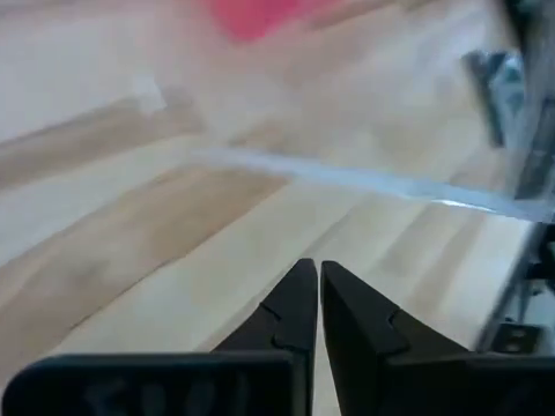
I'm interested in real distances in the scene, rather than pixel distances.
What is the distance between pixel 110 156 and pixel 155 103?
0.131 ft

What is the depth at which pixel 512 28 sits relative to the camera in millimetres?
552

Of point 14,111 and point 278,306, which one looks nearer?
point 278,306

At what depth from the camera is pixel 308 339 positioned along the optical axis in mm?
62

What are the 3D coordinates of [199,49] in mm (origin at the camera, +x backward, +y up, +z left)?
(-227, 96, 47)

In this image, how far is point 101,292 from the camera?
172 mm

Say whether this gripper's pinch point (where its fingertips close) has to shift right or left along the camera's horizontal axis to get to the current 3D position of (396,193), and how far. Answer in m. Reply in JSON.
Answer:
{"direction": "right", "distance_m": 0.087}

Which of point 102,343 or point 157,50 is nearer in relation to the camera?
point 102,343

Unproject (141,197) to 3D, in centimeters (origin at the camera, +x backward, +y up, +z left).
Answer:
(-19.1, 0.6, 6.9)

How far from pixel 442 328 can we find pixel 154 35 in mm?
310

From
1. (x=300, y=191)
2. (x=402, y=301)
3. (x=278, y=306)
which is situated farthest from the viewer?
(x=402, y=301)

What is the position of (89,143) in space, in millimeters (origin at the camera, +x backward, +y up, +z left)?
(-181, 31, 90)

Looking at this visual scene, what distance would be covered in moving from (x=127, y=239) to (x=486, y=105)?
44.6cm

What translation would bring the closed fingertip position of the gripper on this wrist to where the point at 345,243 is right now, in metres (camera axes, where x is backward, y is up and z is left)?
(-0.159, -0.005, -0.036)

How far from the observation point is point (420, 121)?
0.356 m

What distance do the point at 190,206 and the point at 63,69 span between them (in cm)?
8.9

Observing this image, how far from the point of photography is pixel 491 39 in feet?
1.632

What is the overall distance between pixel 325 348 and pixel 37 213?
0.584ft

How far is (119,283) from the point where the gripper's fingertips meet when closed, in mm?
112

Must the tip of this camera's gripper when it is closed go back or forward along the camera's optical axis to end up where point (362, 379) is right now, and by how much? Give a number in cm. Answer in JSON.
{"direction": "back", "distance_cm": 4.1}

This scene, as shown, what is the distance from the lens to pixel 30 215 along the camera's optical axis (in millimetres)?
162

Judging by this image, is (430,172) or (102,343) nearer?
(102,343)

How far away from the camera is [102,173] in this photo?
0.182 metres

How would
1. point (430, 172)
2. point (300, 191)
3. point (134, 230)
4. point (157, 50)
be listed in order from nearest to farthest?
1. point (134, 230)
2. point (157, 50)
3. point (300, 191)
4. point (430, 172)

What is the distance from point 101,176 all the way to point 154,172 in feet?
0.085

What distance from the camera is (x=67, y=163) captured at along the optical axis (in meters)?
0.174

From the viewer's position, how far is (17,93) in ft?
0.551
